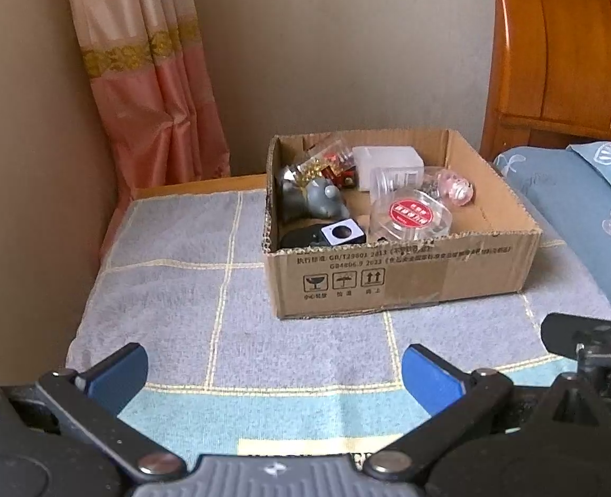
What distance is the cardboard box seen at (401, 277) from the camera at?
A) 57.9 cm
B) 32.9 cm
B
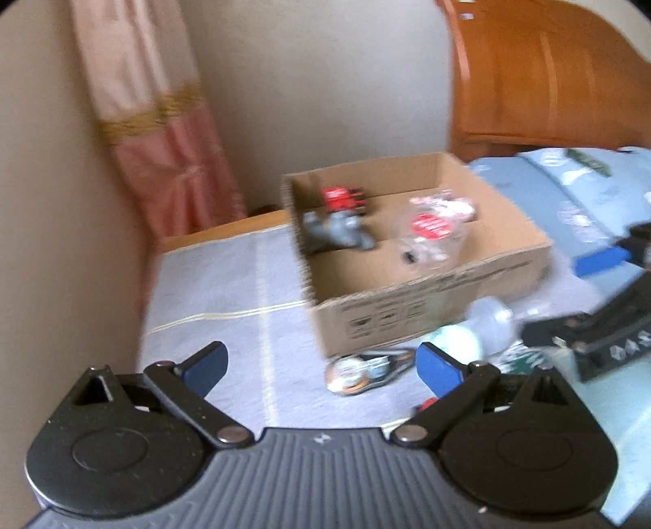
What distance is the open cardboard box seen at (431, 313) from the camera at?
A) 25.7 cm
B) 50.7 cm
A
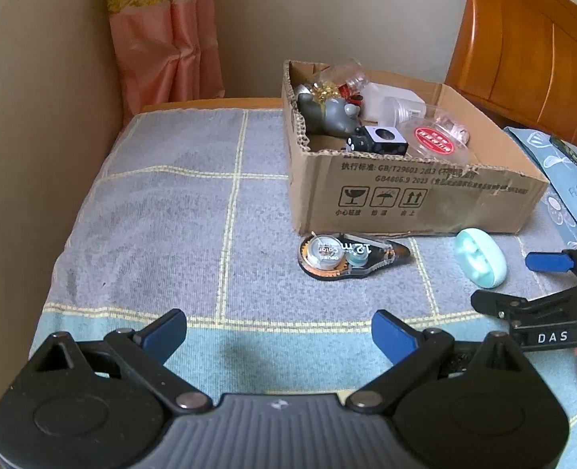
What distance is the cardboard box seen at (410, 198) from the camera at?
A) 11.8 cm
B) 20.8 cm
B
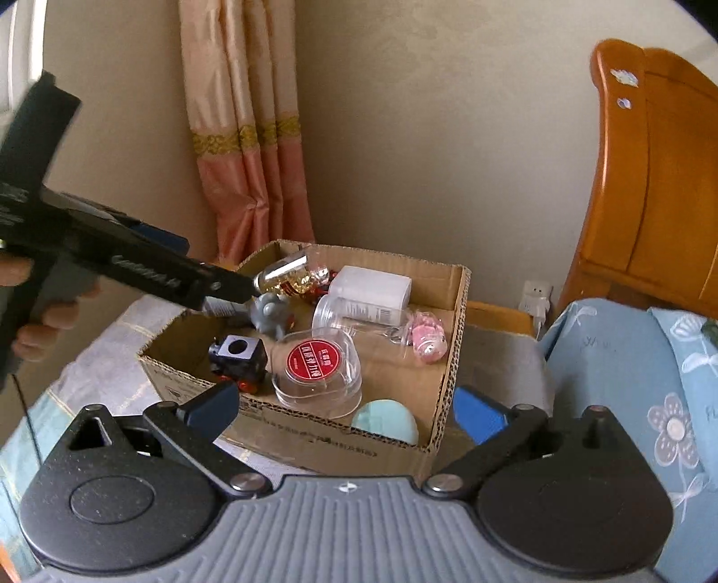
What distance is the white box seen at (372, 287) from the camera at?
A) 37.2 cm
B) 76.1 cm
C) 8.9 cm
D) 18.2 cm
A
